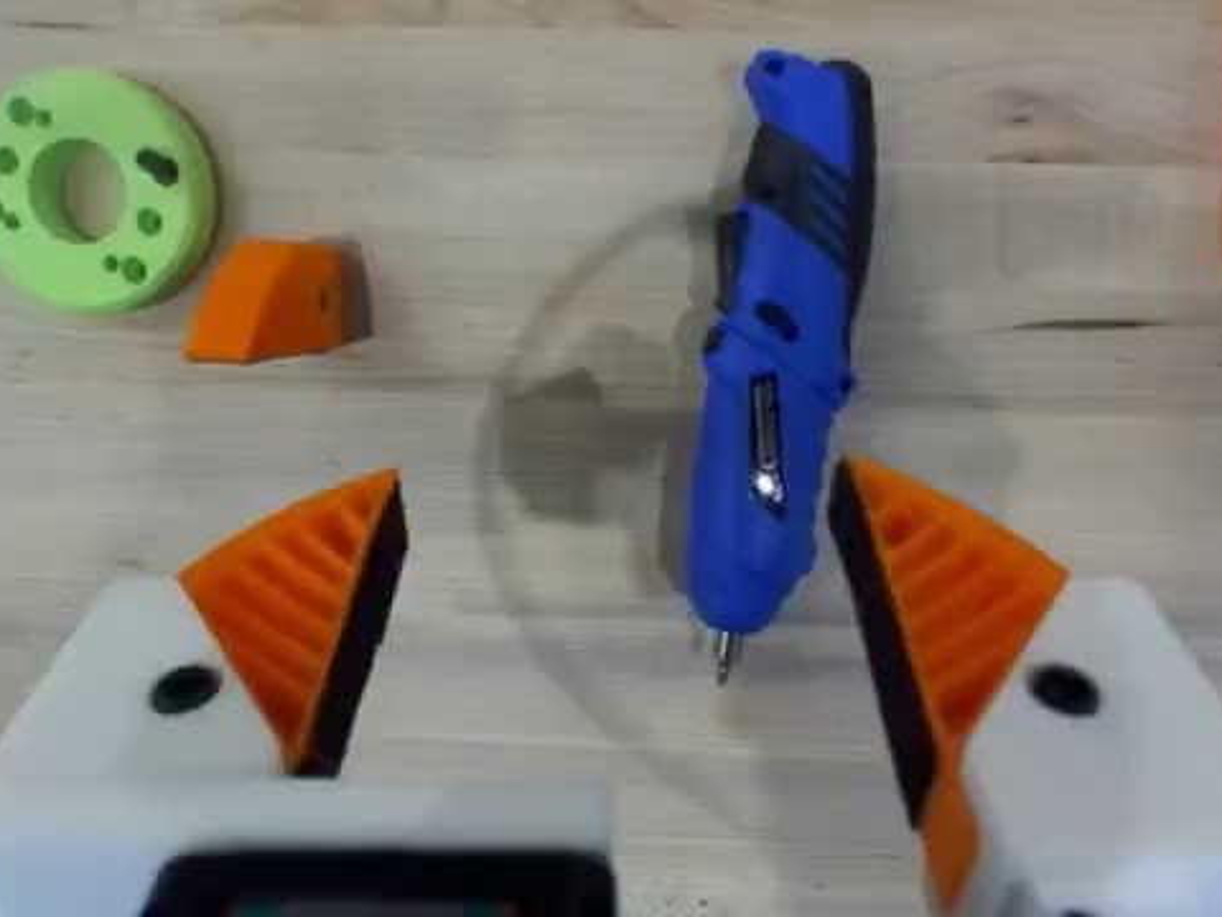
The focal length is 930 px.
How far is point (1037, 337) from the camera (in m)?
0.353
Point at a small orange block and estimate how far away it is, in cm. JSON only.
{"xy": [273, 296], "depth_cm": 29.6}
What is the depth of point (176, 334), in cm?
37.1
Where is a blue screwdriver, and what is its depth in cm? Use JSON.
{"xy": [777, 334], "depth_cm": 31.9}
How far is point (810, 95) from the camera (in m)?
0.311
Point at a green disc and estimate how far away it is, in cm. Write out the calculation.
Pixel: (90, 189)
Edge pixels: (92, 70), (92, 309)
Size in the image = 309 - 70 = 239 px
True size: about 8.7 cm
Distance from the camera = focal length * true size / size in the image = 930 * 8.7 / 239 = 33.9 cm
